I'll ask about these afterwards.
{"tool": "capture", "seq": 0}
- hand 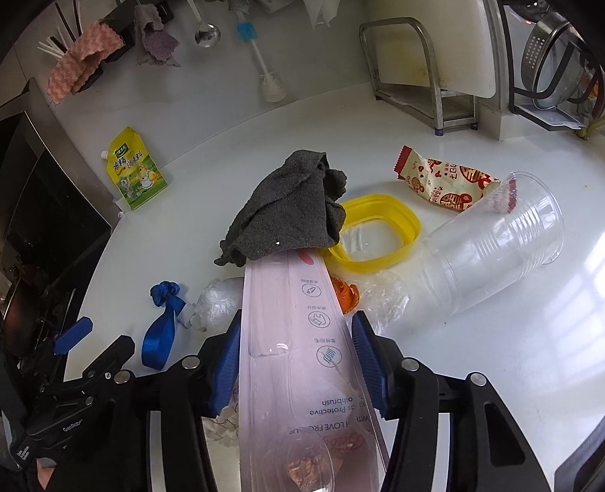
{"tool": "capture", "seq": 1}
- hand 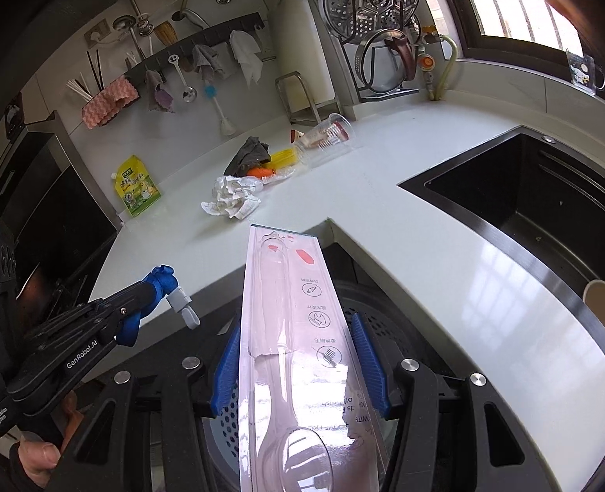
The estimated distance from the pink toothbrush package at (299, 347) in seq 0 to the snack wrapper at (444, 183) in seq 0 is 18 cm.
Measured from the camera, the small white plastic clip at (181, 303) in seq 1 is 19 cm away.
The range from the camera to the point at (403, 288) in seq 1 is 17 cm.
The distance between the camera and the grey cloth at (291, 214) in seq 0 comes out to 16 cm.
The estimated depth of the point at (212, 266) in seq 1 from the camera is 27 cm.
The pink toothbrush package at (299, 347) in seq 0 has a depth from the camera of 10 cm.
